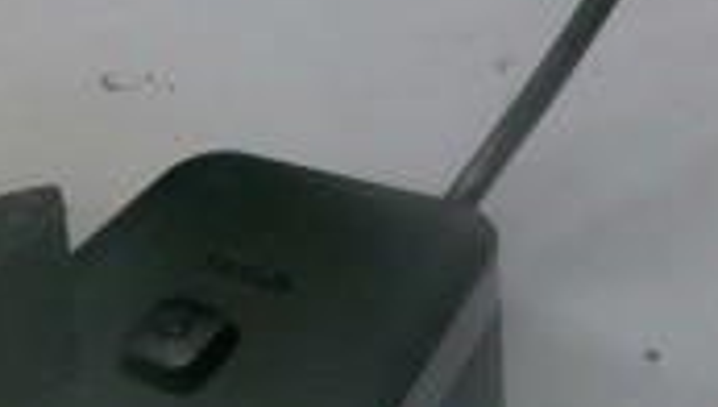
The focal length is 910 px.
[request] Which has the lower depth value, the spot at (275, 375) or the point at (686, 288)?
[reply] Between the spot at (275, 375) and the point at (686, 288), the lens is nearest to the spot at (275, 375).
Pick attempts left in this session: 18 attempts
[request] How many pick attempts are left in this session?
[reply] There are 18 attempts left in this session.
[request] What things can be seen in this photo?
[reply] Dark device with a button, a cable, a dark object at the left edge, a pale surface
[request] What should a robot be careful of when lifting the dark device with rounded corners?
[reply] Avoid pressing its button or tugging its cable
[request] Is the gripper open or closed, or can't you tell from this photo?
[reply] Can't tell from this photo
